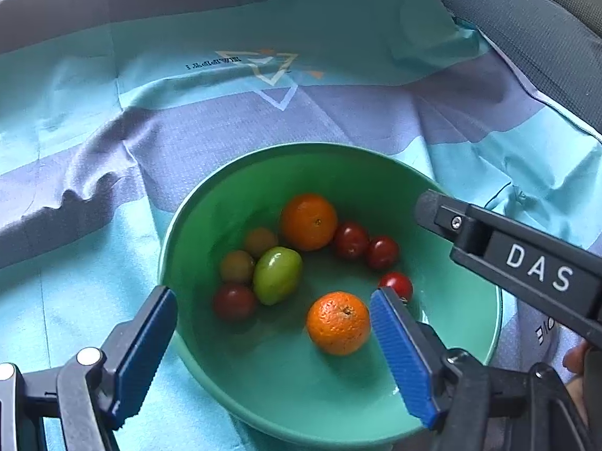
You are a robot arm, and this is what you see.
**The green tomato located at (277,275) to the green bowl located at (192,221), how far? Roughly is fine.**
~3 inches

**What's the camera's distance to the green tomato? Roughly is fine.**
~8 inches

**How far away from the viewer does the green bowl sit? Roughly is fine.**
~8 inches

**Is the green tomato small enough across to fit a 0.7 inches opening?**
no

